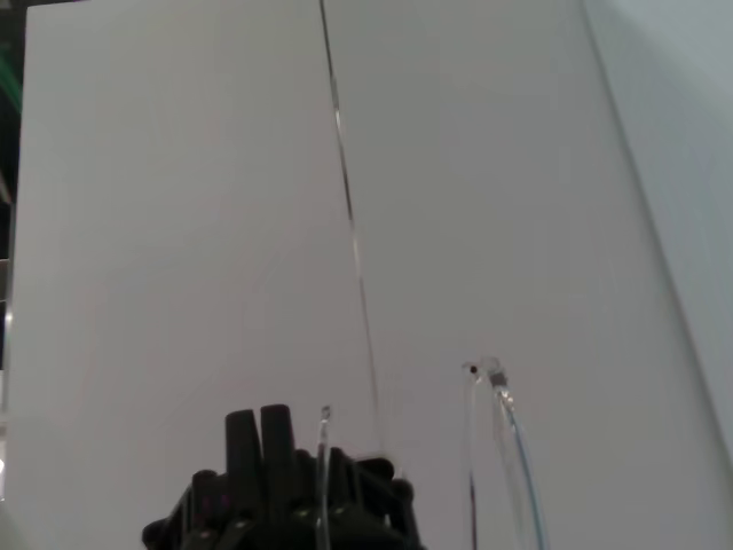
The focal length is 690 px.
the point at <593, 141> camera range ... 856 mm
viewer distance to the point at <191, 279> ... 778 mm
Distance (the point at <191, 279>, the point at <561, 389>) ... 429 mm
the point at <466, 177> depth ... 832 mm
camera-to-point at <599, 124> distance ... 864 mm
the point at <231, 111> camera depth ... 845 mm
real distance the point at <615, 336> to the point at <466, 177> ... 251 mm
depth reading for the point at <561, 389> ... 768 mm
